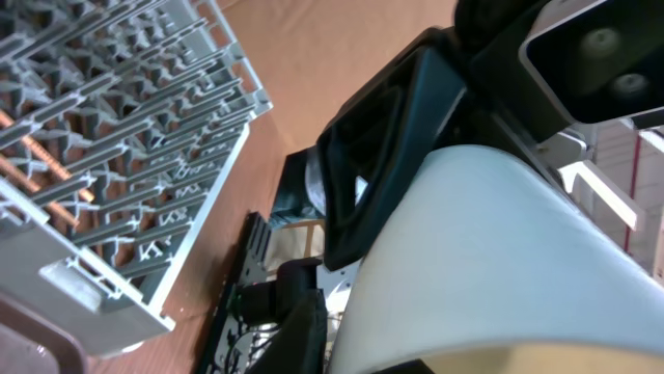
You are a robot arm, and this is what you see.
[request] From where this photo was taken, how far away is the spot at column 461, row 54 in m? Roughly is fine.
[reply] 0.13 meters
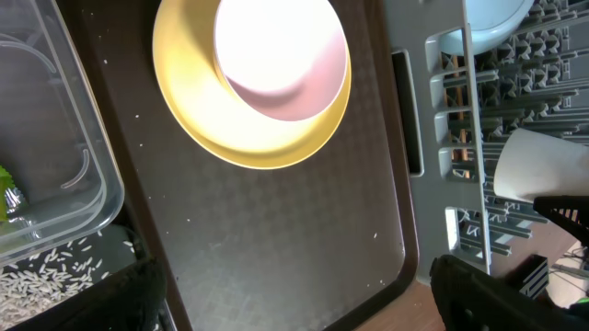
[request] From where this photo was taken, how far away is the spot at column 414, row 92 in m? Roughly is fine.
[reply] 0.33 meters
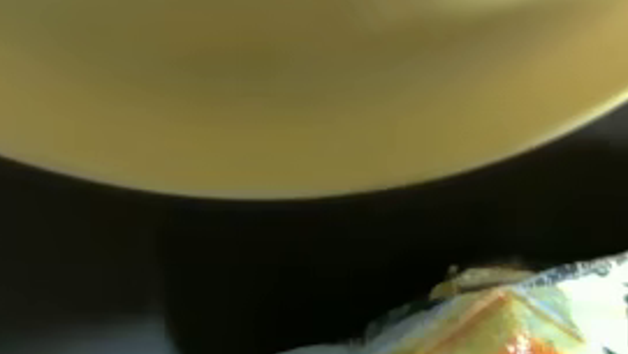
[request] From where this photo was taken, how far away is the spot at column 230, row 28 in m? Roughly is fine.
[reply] 0.11 meters
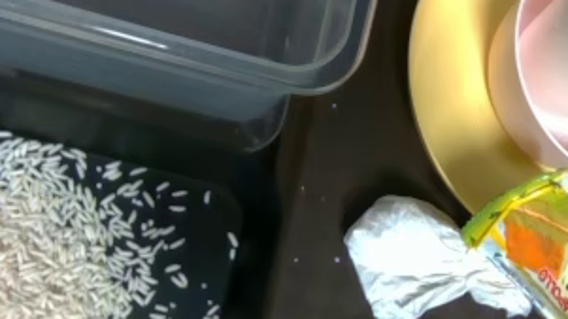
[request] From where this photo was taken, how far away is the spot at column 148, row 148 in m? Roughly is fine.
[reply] 0.27 meters
